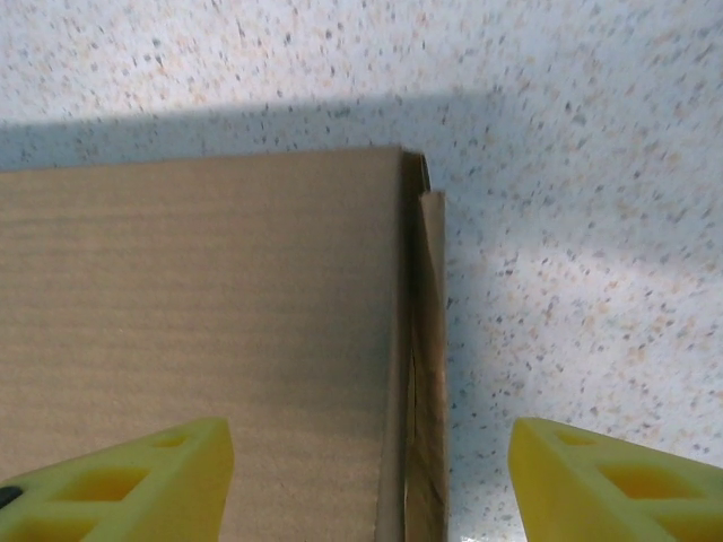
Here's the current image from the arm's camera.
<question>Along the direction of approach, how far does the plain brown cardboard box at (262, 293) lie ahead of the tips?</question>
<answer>59 millimeters</answer>
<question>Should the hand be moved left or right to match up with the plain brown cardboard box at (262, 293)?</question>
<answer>left</answer>
